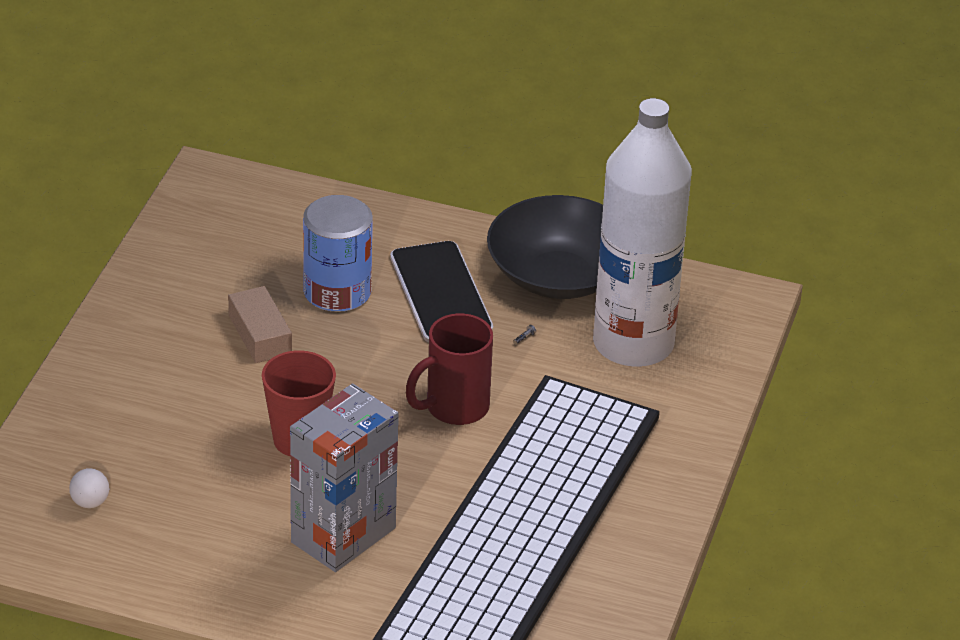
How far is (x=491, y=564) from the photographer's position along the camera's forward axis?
10.149ft

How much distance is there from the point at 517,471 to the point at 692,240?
179.6 centimetres

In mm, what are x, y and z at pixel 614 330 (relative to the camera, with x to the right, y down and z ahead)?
(143, 11, 3327)

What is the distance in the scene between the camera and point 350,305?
339.3 centimetres

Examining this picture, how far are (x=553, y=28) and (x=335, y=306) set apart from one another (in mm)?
2059

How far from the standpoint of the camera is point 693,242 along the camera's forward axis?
4940 mm

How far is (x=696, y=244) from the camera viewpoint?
4936 mm

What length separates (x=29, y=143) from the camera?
507.4 centimetres

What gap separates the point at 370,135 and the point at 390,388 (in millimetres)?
1853

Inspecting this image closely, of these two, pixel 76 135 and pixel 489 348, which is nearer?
pixel 489 348

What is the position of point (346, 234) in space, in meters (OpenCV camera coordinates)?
(-0.142, -0.091, 3.330)

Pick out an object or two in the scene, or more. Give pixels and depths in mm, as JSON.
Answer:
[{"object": "phone", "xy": [437, 283], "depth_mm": 3431}, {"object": "box", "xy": [343, 477], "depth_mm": 3024}]

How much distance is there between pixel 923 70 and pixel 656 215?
219.6 centimetres

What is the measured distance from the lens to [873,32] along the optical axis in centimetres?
539.5

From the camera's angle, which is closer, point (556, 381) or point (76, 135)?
point (556, 381)

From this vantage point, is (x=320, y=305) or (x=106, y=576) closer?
(x=106, y=576)

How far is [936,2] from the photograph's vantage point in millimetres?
5471

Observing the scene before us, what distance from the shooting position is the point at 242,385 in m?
3.305
